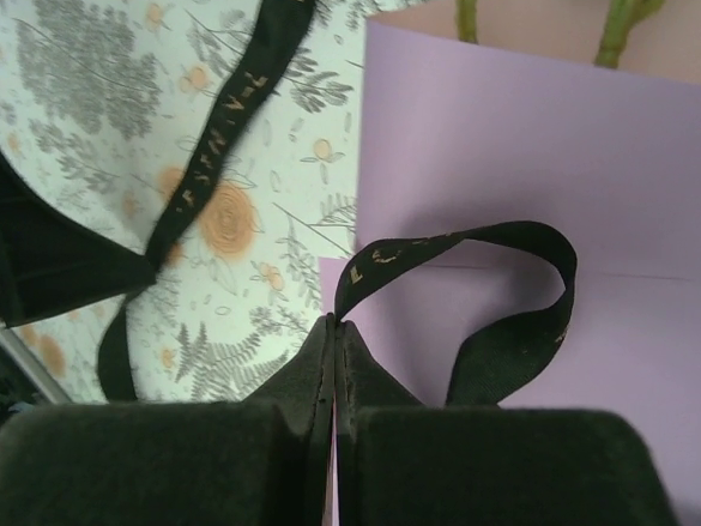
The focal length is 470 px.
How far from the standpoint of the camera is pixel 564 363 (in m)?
0.184

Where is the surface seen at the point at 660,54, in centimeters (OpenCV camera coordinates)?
(9.9, -6.7, 15.2)

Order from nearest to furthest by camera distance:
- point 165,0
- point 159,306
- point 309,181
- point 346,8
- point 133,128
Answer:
1. point 346,8
2. point 309,181
3. point 165,0
4. point 133,128
5. point 159,306

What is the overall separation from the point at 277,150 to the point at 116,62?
0.442 feet

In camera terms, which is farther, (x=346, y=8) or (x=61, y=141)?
(x=61, y=141)

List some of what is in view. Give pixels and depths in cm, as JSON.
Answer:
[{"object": "ribbon", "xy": [230, 132], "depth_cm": 25.0}]

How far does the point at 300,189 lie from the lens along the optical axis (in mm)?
239

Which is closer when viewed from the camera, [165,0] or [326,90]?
[326,90]

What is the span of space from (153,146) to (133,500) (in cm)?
29.2

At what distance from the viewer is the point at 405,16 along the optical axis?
0.629 feet

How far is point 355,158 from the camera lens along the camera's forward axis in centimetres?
21.8

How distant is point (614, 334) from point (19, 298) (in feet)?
0.875

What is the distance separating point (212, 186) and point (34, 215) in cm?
9.0

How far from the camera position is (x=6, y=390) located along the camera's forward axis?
0.455 m

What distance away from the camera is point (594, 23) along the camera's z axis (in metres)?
0.159

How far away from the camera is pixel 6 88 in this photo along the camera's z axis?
1.177 feet

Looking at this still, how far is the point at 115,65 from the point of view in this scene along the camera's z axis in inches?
11.38

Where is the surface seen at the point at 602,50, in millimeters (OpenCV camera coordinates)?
(80, -67, 150)
